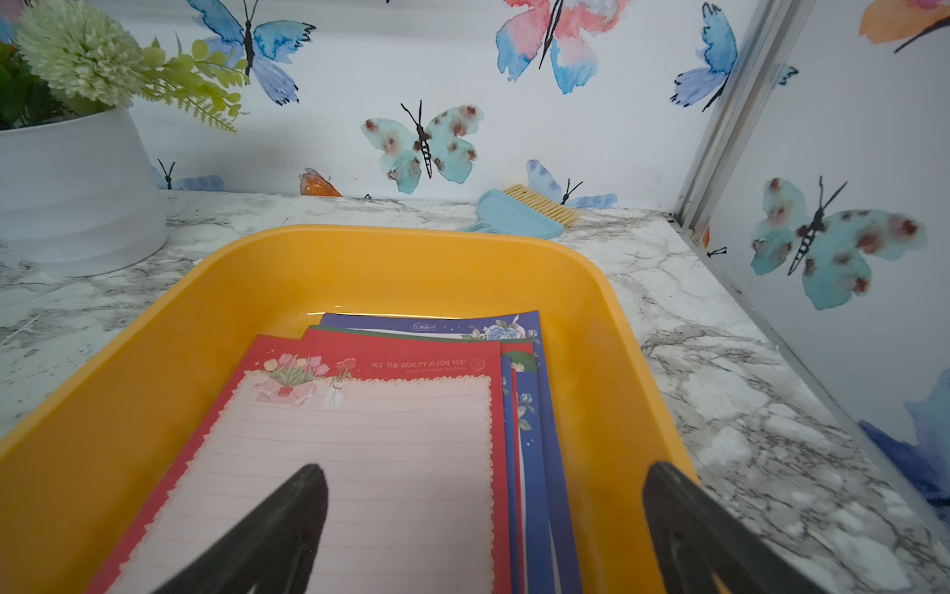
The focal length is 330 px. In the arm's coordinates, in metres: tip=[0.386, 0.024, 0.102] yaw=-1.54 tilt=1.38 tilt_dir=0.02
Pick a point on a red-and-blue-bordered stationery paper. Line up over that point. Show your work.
Red-and-blue-bordered stationery paper: at (360, 452)
Spot straight below the gripper: (467, 576)
Gap right in the image: about -0.059 m
Gap up in the image: about 0.050 m
Image right, in the arm's axes = (cos(yaw), sin(yaw)) = (cos(-1.54), sin(-1.54)) = (0.031, -1.000)
Image up, in the arm's axes = (-sin(yaw), cos(yaw)) = (1.000, 0.031)
Move = gap right * image right + gap up * image up = -0.059 * (0.031, -1.000) + 0.050 * (1.000, 0.031) = (0.048, 0.061) m
Target = tip + move = (0.386, 0.024) + (0.048, 0.061) = (0.434, 0.085) m
Distance to move = sqrt(0.048^2 + 0.061^2) = 0.078 m
Lined up already (within 0.02 m)? 0.078 >= 0.02, so no
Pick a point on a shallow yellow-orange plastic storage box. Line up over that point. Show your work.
Shallow yellow-orange plastic storage box: at (386, 268)
Spot straight below the gripper: (467, 576)
Gap right in the image: about -0.063 m
Gap up in the image: about 0.150 m
Image right, in the arm's axes = (cos(yaw), sin(yaw)) = (cos(-1.54), sin(-1.54)) = (0.031, -1.000)
Image up, in the arm's axes = (-sin(yaw), cos(yaw)) = (1.000, 0.031)
Move = gap right * image right + gap up * image up = -0.063 * (0.031, -1.000) + 0.150 * (1.000, 0.031) = (0.148, 0.068) m
Target = tip + move = (0.386, 0.024) + (0.148, 0.068) = (0.534, 0.092) m
Distance to move = sqrt(0.148^2 + 0.068^2) = 0.163 m
Lined up already (within 0.02 m)? 0.163 >= 0.02, so no
